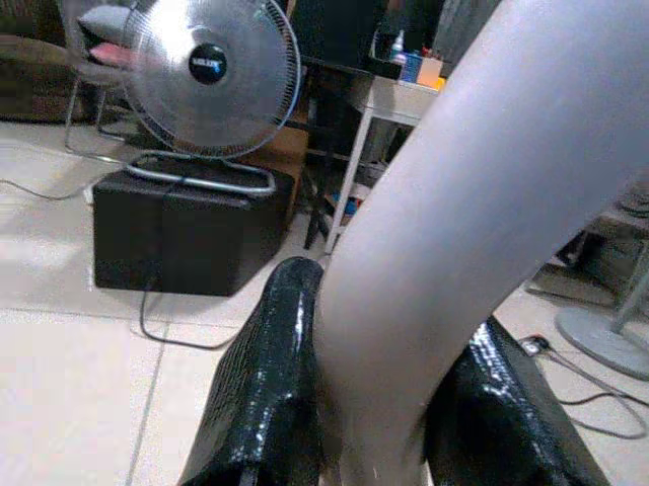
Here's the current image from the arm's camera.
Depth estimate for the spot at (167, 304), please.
1.028 m

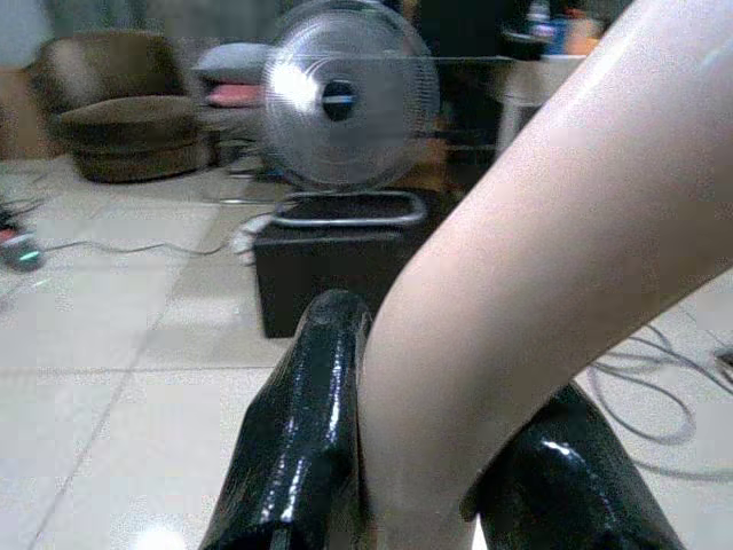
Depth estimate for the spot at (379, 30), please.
0.996 m

